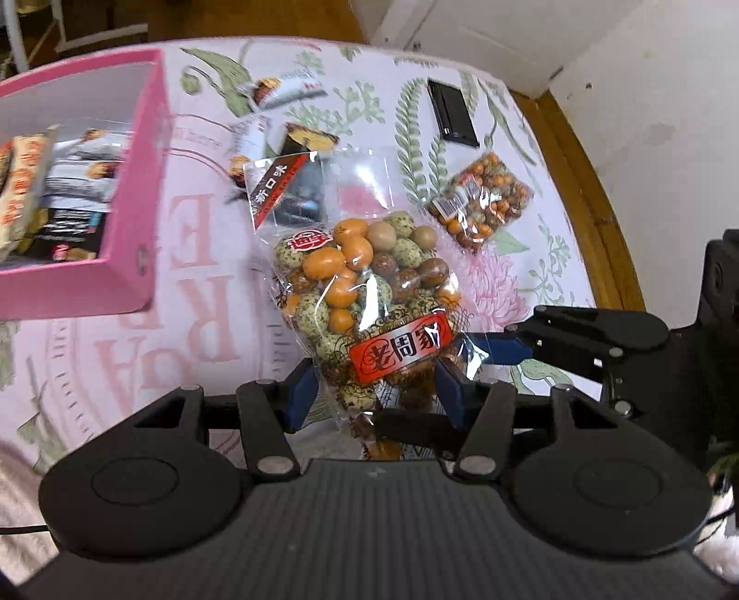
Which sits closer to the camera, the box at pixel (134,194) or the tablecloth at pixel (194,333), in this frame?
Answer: The box is closer to the camera.
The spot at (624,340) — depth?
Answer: Depth: 13.8 centimeters.
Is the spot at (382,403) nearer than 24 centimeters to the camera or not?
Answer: yes
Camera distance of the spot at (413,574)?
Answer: That's 3.5 centimeters.
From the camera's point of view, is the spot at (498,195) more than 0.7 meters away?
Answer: no
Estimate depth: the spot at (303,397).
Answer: I'd say 11.8 centimeters.
